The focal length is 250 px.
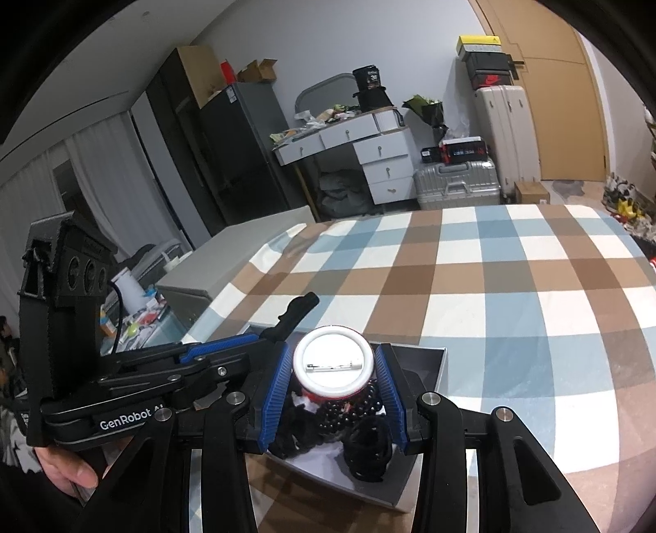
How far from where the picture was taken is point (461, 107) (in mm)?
1346

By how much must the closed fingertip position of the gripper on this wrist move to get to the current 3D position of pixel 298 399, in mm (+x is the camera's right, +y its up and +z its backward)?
(-30, -55, -55)

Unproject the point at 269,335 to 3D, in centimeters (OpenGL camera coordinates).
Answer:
(-4.2, -3.3, -15.9)

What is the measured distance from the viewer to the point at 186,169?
2.192m

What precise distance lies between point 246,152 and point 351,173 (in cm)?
87.3

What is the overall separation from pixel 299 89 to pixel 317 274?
6.941 feet

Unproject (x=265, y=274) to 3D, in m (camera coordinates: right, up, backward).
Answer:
(-0.136, 0.020, -0.485)

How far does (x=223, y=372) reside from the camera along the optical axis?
122 mm

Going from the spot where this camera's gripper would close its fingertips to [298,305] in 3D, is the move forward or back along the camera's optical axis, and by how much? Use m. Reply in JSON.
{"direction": "forward", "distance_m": 0.036}

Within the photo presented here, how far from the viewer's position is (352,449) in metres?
0.123

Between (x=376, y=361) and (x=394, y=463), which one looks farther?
(x=394, y=463)

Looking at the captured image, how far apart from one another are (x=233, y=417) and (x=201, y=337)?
0.355 metres

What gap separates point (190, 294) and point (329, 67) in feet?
6.740

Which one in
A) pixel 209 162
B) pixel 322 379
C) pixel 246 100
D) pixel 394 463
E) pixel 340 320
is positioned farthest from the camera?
pixel 209 162

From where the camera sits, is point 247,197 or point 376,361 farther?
point 247,197

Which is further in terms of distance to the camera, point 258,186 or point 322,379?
point 258,186

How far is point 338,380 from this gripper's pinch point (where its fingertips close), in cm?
1.9

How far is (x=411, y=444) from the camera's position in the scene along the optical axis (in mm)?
63

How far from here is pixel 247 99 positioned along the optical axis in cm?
150.8

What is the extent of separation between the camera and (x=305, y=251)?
1.640 ft

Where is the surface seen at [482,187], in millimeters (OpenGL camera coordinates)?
(769, 504, -1085)

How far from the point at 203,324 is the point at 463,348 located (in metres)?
0.380

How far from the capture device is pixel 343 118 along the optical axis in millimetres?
1420

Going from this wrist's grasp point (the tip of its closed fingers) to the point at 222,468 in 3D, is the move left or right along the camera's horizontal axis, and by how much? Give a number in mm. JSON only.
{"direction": "left", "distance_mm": 29}

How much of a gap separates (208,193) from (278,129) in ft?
3.361

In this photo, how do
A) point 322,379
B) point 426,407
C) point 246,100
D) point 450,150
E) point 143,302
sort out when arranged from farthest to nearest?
point 246,100, point 450,150, point 143,302, point 322,379, point 426,407

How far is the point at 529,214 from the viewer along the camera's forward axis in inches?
12.82
